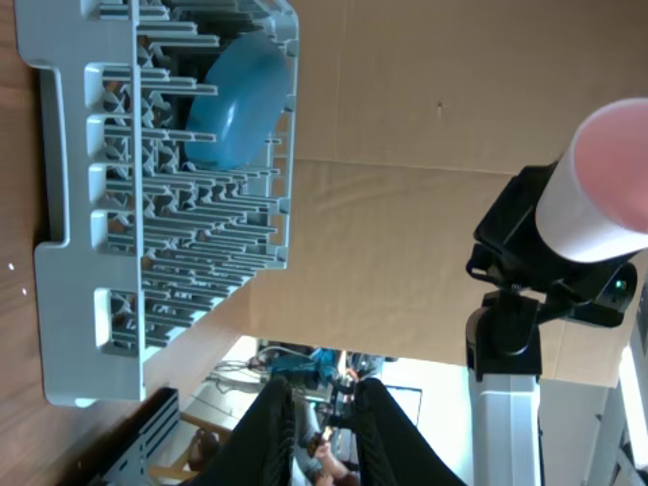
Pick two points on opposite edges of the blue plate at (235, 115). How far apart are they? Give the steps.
True span: about 18.1 cm
Edge pixels: (208, 166), (270, 40)
Span in pixels = sqrt((270 - 208)^2 + (166 - 40)^2) = 140 px
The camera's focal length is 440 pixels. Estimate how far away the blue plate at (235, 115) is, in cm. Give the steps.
Distance = focal length * true span / span in pixels = 440 * 18.1 / 140 = 56.9 cm
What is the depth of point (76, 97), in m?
0.352
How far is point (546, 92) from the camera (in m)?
0.768
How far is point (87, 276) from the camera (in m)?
0.383
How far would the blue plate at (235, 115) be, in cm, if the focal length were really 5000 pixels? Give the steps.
Distance = focal length * true span / span in pixels = 5000 * 18.1 / 140 = 646.4 cm
